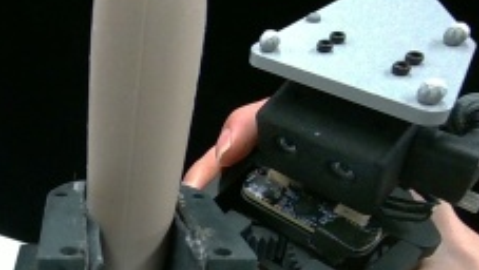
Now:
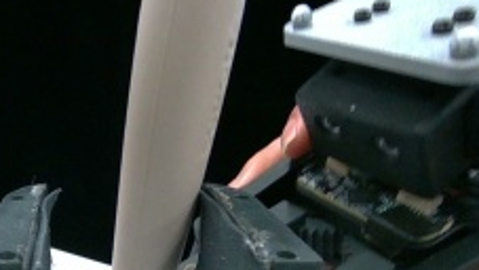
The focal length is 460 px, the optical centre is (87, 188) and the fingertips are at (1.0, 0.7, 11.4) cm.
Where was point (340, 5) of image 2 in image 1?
[295, 28]
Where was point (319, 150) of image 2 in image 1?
[260, 162]
